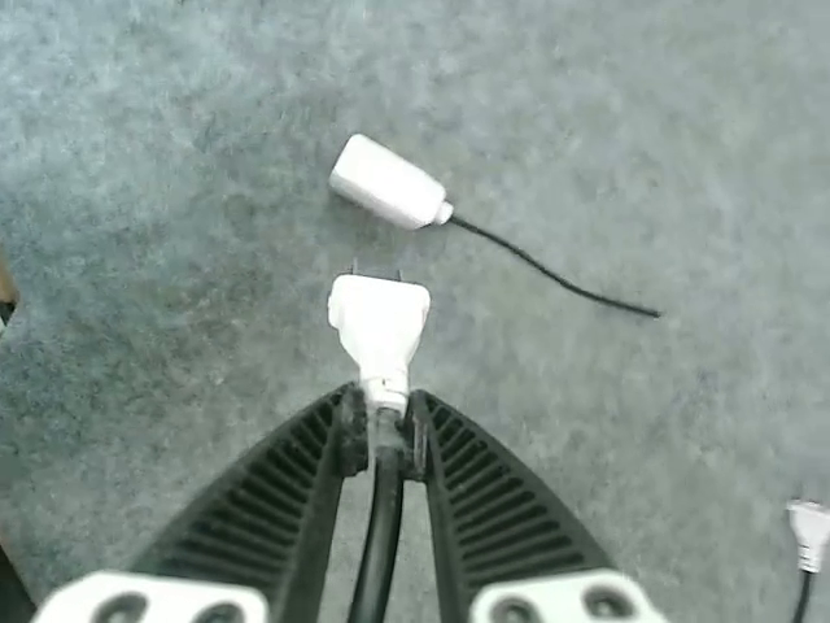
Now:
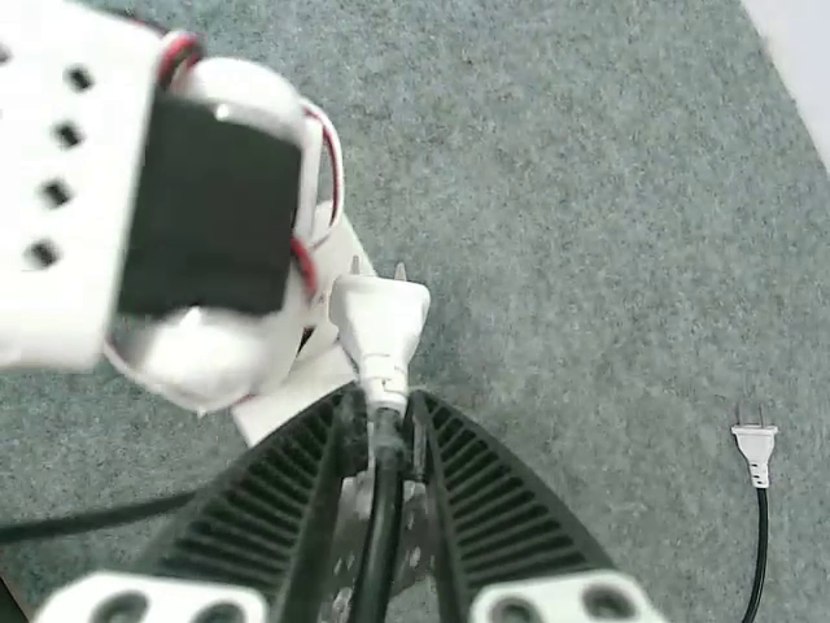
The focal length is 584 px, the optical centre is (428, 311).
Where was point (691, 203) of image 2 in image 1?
[791, 248]
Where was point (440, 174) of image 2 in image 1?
[502, 199]
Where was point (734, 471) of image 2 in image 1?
[782, 548]
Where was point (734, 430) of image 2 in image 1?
[790, 506]
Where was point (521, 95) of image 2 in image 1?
[610, 109]
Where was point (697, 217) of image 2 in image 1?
[794, 265]
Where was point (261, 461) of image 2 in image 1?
on the gripper
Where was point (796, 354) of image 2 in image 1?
out of view
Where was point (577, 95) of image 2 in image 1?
[677, 111]
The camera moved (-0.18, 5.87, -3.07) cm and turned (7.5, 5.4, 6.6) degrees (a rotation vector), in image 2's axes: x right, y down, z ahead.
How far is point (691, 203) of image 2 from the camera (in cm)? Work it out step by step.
In image 1: (791, 248)
Lens distortion: small
Corrected for the turn = (791, 248) rotated by (-7.5, -5.4, -6.6) degrees = (711, 290)
Parallax in y = 290 − 203 = 87 px
Pixels from centre = 290 − 311 = -21 px
Depth = (focal length × move down − pixels from centre × move ahead) / parallax = (584 × 5.87 − (-21) × (-3.07)) / 87 = (3428.08 − 64.47) / 87 = 3363.61 / 87 = 38.7 cm
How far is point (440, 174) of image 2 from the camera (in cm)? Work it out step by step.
In image 1: (502, 199)
Lens distortion: small
Corrected for the turn = (502, 199) rotated by (-7.5, -5.4, -6.6) degrees = (437, 273)
Parallax in y = 273 − 174 = 99 px
Pixels from centre = 273 − 311 = -38 px
Depth = (focal length × move down − pixels from centre × move ahead) / parallax = (584 × 5.87 − (-38) × (-3.07)) / 99 = (3428.08 − 116.66) / 99 = 3311.42 / 99 = 33.4 cm
